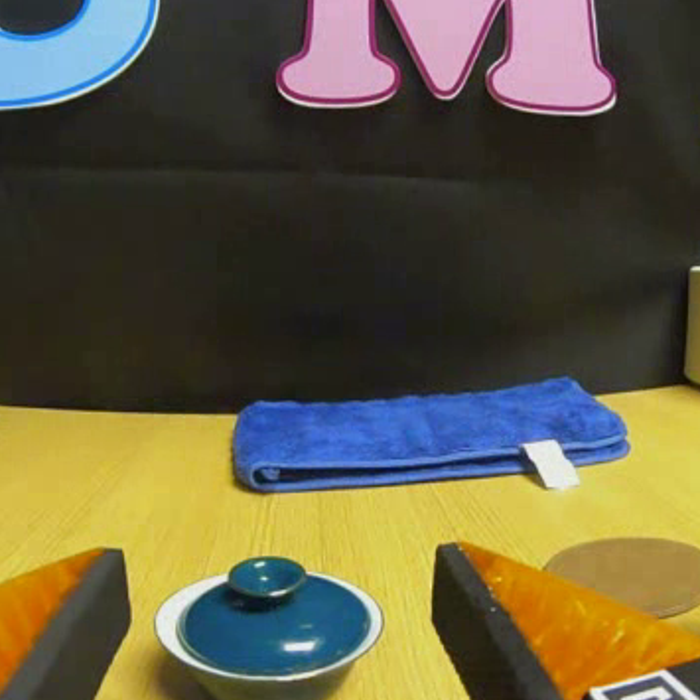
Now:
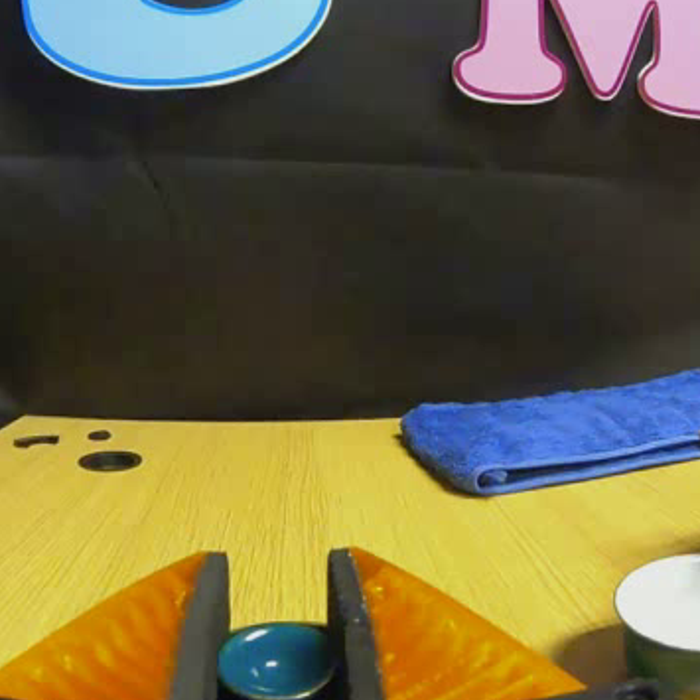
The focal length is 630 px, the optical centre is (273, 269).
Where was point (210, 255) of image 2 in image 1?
[58, 257]
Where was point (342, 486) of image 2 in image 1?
[139, 475]
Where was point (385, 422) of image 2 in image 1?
[230, 418]
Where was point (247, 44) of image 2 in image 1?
[78, 64]
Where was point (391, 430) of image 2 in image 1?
[230, 426]
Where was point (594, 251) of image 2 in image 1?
[443, 253]
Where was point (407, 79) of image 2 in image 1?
[233, 88]
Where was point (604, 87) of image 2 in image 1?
[444, 86]
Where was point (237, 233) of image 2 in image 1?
[81, 237]
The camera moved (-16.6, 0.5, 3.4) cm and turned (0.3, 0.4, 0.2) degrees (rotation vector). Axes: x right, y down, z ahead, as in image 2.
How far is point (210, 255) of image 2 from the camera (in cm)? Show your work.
Match in image 1: (58, 257)
Lens distortion: too large to triangulate
Depth by eye ≈ 58.5 cm
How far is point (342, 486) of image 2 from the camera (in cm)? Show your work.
Match in image 1: (139, 475)
Lens distortion: too large to triangulate
Depth by eye ≈ 46.6 cm
